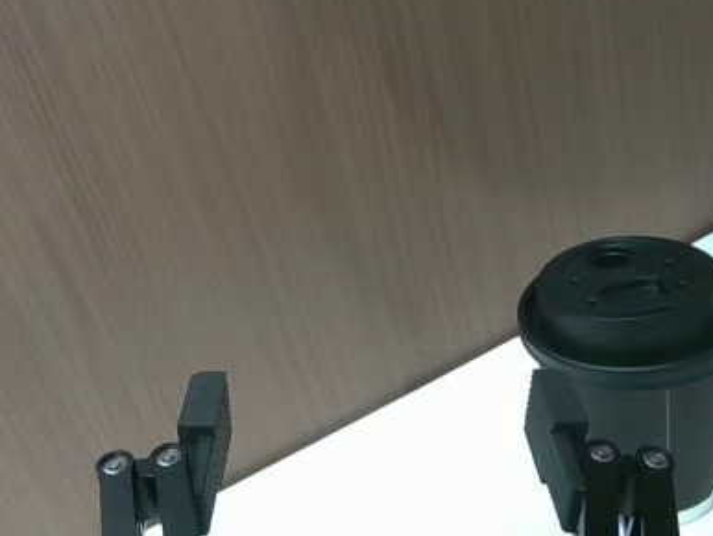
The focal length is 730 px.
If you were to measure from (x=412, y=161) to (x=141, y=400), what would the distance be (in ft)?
0.627

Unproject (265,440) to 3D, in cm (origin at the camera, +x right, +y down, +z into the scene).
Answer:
(-5.2, 9.7, 41.4)

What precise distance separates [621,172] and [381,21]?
198mm

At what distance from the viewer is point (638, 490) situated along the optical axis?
14.6cm

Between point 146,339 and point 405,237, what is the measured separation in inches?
5.92

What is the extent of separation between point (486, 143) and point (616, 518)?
0.982ft

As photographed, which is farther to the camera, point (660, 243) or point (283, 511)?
point (283, 511)

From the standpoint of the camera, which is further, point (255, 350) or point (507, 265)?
point (507, 265)

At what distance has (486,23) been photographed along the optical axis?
0.390 m

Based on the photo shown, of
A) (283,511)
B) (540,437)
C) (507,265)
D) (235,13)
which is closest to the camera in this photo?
(540,437)

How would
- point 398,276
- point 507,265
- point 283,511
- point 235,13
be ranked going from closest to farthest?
point 235,13 → point 283,511 → point 398,276 → point 507,265

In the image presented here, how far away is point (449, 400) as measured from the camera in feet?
1.428

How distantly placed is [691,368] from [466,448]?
0.160 m

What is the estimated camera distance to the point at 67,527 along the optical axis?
1.249ft

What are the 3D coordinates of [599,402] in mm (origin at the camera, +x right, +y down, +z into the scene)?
(92, 51, 278)

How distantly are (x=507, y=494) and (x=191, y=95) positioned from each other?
24.6cm

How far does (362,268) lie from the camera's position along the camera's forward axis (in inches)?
16.02

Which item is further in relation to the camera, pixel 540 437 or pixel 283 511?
pixel 283 511

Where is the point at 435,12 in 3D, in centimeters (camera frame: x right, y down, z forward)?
(4.1, -13.4, 37.5)

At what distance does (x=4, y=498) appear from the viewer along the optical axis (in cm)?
36.1

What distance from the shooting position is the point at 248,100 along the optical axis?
0.349m

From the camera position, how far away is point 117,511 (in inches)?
5.73

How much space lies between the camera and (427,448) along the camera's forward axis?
405mm
